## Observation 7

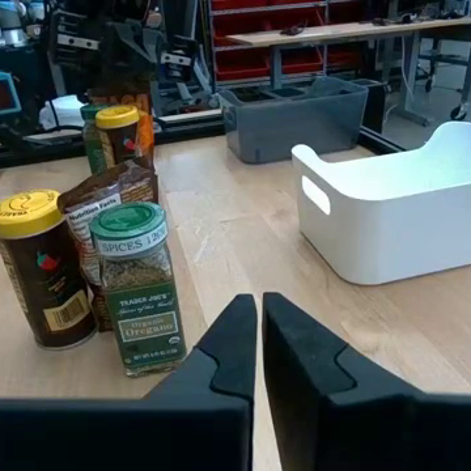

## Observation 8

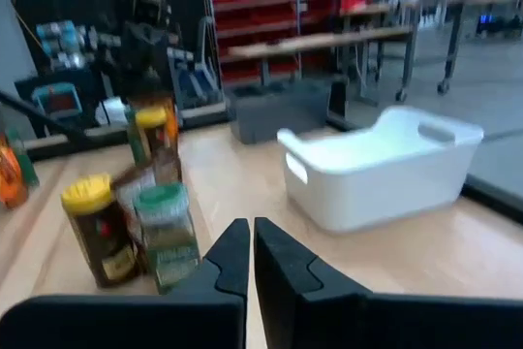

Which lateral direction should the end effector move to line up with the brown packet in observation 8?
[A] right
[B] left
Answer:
B
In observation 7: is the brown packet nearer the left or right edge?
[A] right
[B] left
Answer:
B
